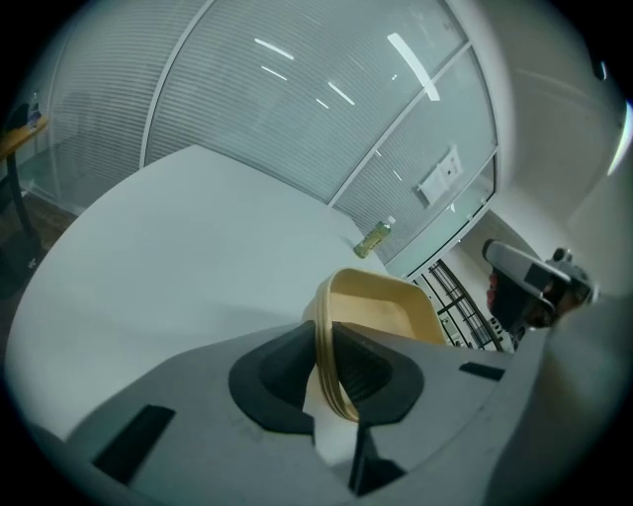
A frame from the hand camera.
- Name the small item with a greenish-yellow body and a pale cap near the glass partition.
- A drink bottle
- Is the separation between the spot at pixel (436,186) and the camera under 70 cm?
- No.
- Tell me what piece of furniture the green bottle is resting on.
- A white table
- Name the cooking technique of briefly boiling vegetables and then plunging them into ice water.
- Blanching
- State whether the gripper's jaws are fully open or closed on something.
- The gripper is closed on the rim of a pale yellow container.
